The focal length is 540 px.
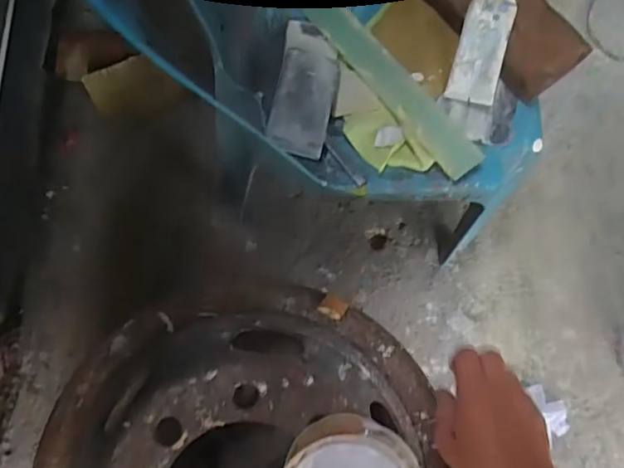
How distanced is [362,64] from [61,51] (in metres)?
0.699

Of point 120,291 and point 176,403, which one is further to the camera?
point 120,291

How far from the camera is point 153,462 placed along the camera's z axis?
2.257ft

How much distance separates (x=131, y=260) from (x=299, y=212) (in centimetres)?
33.8

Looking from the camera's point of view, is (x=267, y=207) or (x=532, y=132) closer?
(x=532, y=132)

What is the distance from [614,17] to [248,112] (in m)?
0.857

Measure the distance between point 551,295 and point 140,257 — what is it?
78.5cm

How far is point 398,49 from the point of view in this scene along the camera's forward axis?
2.189 feet

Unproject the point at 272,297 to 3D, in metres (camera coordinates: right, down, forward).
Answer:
(-0.062, 0.100, 0.840)

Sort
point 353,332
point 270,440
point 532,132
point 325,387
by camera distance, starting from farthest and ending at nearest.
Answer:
1. point 270,440
2. point 353,332
3. point 325,387
4. point 532,132

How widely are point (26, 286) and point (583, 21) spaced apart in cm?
120.7

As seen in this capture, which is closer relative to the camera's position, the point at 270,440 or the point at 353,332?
the point at 353,332

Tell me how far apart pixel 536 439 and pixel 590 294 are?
687 millimetres

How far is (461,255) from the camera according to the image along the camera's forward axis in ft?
3.328

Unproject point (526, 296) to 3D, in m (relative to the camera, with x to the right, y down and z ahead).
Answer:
(0.402, 0.117, 1.004)

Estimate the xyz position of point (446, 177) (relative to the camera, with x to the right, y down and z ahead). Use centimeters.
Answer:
(15.7, -6.7, 63.0)

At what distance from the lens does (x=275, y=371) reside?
716mm

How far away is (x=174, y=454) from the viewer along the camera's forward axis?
694mm

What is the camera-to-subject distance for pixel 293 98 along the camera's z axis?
64.1cm

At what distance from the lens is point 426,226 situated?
1.033 metres

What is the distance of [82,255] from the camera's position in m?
1.015

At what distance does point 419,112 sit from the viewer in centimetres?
64.1

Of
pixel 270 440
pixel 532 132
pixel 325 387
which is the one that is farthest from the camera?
pixel 270 440
